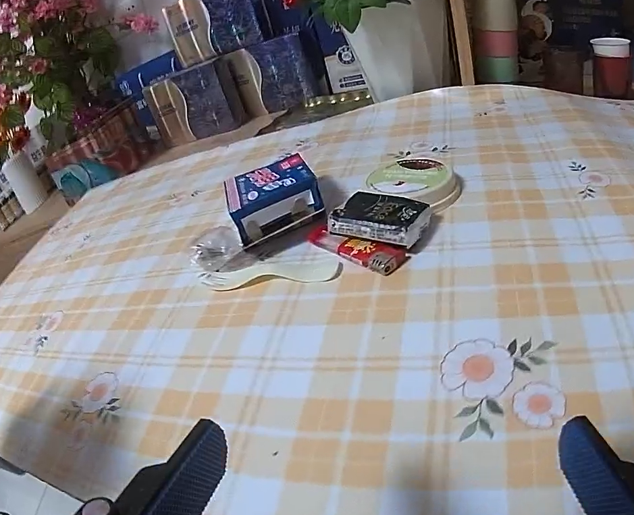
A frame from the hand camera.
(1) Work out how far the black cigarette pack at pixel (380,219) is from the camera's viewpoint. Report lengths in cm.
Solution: 29.9 centimeters
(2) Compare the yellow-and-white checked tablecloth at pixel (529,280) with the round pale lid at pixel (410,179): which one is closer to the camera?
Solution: The yellow-and-white checked tablecloth
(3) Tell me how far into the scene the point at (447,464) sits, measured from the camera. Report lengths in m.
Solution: 0.163 meters
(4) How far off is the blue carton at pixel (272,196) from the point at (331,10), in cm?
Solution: 32.3 centimeters
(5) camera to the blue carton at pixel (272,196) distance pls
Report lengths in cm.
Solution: 34.8 centimeters
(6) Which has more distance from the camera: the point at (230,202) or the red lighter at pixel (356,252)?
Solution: The point at (230,202)
